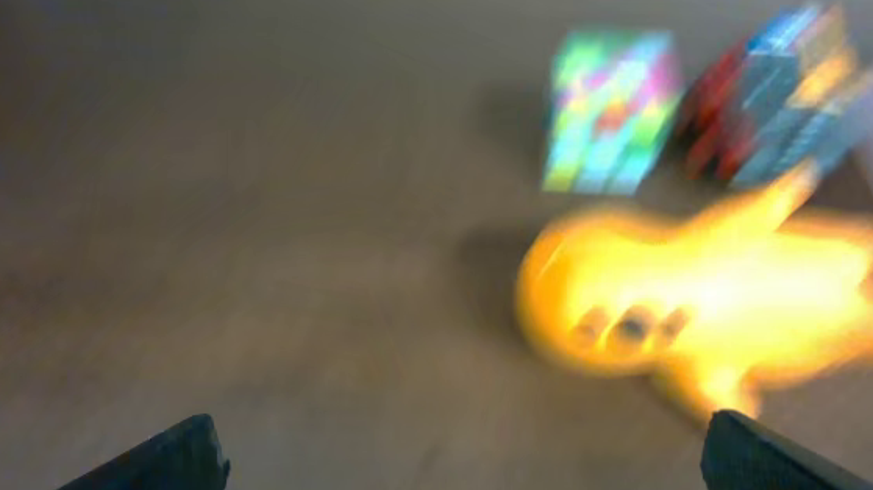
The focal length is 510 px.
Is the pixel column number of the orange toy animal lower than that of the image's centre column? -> no
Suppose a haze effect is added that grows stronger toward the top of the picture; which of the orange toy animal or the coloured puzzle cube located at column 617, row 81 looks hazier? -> the coloured puzzle cube
